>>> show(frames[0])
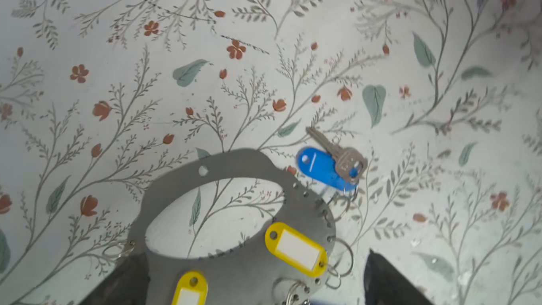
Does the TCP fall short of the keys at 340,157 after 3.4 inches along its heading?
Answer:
Yes
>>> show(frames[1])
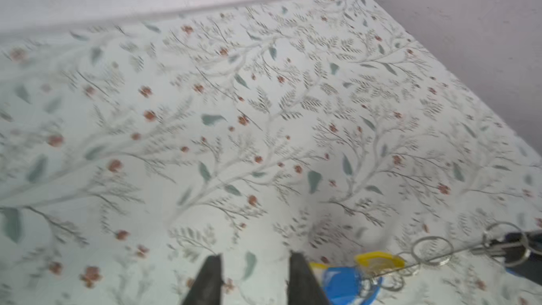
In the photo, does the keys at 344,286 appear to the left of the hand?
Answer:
No
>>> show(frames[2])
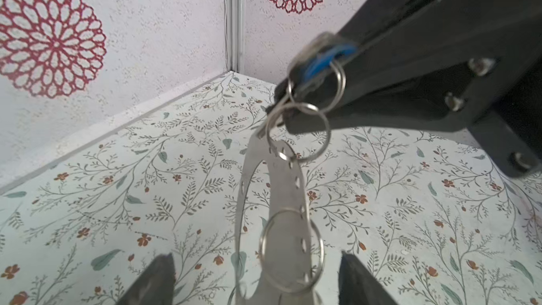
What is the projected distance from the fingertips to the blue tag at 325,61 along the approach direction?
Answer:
1.0 inches
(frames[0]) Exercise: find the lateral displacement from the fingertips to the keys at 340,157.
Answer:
Right 2.8 inches
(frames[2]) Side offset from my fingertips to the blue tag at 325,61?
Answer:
Right 1.0 inches
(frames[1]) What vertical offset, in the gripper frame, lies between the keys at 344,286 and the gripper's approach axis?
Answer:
Down 5.6 inches
